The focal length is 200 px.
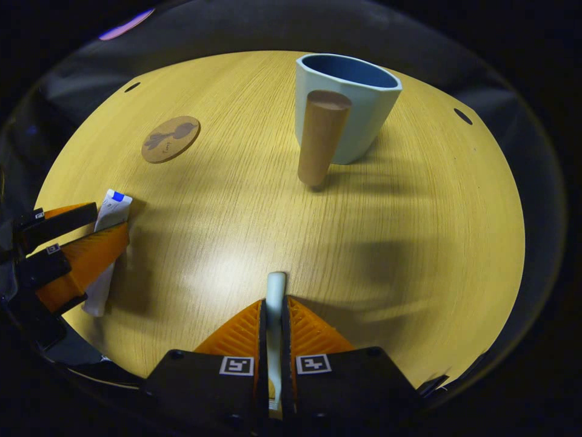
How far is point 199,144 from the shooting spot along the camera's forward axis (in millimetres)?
183

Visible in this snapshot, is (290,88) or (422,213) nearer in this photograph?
(422,213)

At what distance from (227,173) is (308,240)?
0.335ft

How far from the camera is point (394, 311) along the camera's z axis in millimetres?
136

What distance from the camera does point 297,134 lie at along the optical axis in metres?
0.18

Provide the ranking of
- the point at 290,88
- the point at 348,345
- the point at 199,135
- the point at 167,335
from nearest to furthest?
the point at 348,345 → the point at 167,335 → the point at 199,135 → the point at 290,88

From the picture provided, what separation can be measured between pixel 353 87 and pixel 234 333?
17.5 cm

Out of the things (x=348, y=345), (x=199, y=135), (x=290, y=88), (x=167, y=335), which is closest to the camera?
(x=348, y=345)

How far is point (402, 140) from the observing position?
19.3cm

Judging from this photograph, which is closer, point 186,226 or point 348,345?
point 348,345

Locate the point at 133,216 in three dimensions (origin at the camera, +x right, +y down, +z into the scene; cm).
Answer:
(-16.5, -0.3, 15.6)

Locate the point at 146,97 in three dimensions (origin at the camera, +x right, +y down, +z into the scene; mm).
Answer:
(-273, -277, 226)

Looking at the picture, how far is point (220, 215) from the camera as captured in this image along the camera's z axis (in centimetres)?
15.9

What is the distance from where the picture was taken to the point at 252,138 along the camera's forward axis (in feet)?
0.61

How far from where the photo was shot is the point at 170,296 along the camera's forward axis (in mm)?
135

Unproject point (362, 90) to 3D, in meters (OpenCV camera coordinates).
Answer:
(0.046, -0.088, 0.088)

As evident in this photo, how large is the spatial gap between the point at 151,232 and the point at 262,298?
0.13 meters

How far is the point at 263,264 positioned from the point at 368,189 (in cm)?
12.0

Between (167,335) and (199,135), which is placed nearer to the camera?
(167,335)

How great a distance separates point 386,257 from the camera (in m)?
0.15

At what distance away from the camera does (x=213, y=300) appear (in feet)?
0.45

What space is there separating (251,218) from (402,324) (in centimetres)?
17.8

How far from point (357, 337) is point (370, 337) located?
14mm
